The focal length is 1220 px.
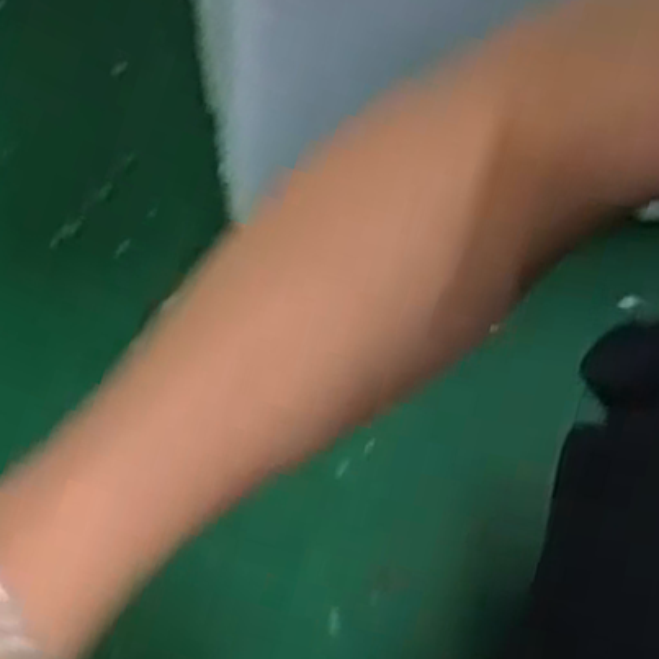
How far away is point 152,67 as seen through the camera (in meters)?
0.89

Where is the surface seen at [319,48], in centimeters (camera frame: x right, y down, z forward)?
(-0.5, -14.1, 61.4)

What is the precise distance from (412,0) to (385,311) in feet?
1.02

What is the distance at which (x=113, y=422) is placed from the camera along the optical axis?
0.32m

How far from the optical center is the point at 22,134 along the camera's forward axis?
848 mm

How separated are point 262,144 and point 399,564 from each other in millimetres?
241

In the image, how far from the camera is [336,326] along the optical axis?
315mm

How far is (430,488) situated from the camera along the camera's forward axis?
26.16 inches

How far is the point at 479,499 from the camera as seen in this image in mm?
679

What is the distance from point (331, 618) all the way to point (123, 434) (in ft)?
1.17

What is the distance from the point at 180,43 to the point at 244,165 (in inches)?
9.22

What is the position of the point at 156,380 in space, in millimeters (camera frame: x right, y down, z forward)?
(-45, 13, 318)

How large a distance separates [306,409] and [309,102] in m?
0.35

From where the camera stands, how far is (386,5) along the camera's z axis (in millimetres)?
589

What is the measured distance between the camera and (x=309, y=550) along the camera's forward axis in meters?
0.65

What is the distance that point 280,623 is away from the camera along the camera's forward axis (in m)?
0.65

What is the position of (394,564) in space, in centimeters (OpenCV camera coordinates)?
(3.5, 12.7, 66.0)
